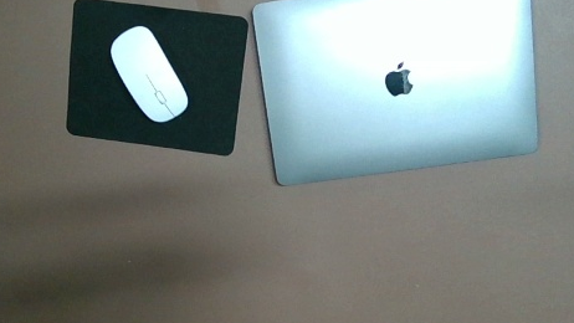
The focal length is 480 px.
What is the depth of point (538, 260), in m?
0.575
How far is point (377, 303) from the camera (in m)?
0.599
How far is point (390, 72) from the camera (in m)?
0.543
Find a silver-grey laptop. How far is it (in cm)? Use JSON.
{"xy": [408, 75], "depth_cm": 54.2}
